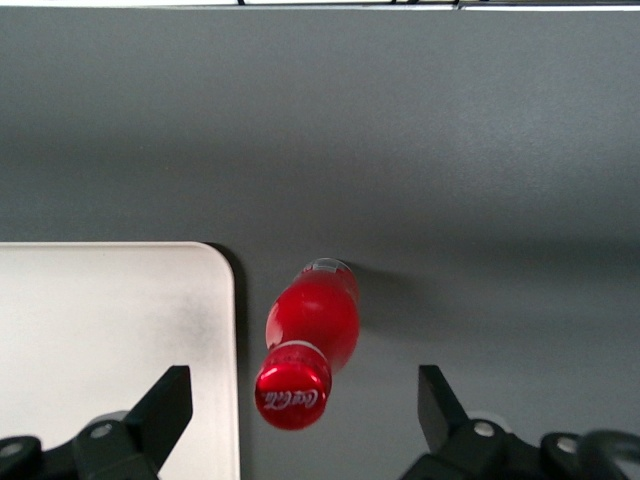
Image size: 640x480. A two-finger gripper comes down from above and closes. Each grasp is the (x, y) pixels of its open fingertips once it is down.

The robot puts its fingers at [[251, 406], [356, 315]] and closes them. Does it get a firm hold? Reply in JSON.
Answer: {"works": true}

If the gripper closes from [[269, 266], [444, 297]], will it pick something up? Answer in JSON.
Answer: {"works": false, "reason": "misses"}

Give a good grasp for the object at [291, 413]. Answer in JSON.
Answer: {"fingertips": [[244, 343], [356, 375]]}

